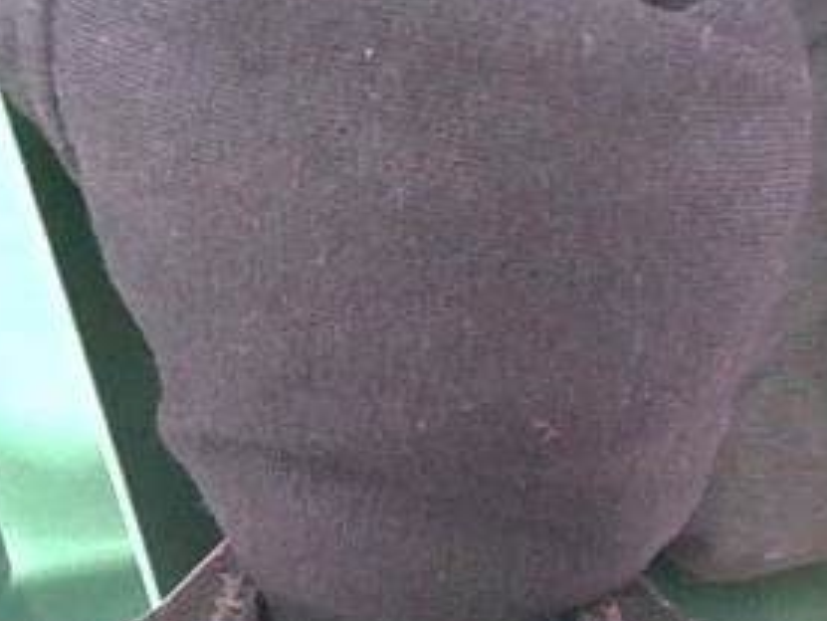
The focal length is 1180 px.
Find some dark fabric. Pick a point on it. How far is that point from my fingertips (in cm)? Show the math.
Where the fingertips would meet: pixel (420, 543), depth ≈ 14.9 cm
Dark fabric: pixel (440, 162), depth ≈ 8.8 cm
Forward = object depth - fingertip depth = 8.8 - 14.9 = -6.1 cm
Right of the fingertips ≈ 0.2 cm
Down from the fingertips ≈ -3.6 cm
Distance = sqrt(forward^2 + right^2 + down^2) = sqrt((-6.1)^2 + 0.2^2 + (-3.6)^2) = 7.1 cm
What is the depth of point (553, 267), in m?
0.091
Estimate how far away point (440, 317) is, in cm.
9.3
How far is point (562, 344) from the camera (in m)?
0.094
